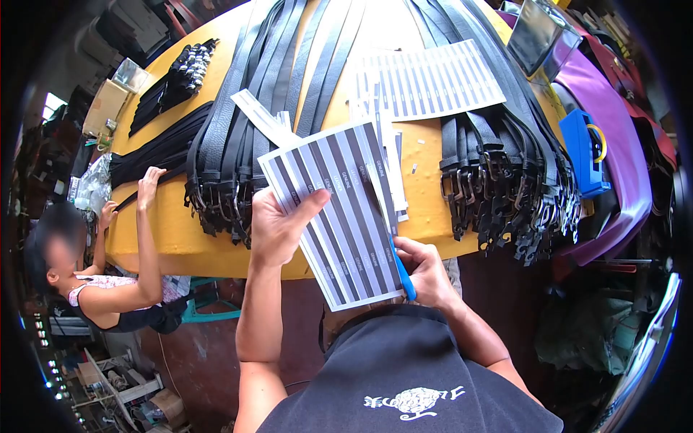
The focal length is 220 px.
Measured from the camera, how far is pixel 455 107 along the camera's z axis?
36.6 cm

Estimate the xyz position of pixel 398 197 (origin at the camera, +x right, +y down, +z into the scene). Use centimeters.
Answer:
(8.6, -4.4, 38.9)

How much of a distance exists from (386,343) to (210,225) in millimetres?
449

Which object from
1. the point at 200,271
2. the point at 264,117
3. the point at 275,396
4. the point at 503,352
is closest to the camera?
the point at 275,396

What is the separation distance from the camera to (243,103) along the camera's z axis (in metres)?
0.41

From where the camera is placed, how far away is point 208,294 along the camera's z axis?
4.306ft

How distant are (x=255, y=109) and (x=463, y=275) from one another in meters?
1.25

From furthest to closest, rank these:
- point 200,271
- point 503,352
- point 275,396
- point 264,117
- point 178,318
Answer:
point 178,318
point 200,271
point 264,117
point 503,352
point 275,396

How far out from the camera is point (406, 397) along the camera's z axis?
0.22 m

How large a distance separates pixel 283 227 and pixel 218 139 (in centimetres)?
33.6

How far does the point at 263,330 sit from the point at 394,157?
36.8 centimetres

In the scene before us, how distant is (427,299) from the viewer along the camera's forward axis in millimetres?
267

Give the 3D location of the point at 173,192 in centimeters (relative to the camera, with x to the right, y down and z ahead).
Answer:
(-52.5, -8.9, 50.4)

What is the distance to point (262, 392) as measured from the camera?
0.22 m

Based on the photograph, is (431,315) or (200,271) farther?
(200,271)

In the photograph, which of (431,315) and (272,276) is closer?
(272,276)

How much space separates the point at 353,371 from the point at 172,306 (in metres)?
0.80

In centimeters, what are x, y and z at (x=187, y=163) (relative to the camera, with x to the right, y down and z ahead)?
(-35.3, -12.7, 37.8)

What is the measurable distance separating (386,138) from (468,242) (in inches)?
10.15

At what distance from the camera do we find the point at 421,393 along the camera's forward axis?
215 mm

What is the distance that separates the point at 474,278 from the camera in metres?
1.11

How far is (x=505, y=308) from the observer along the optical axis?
113.7cm
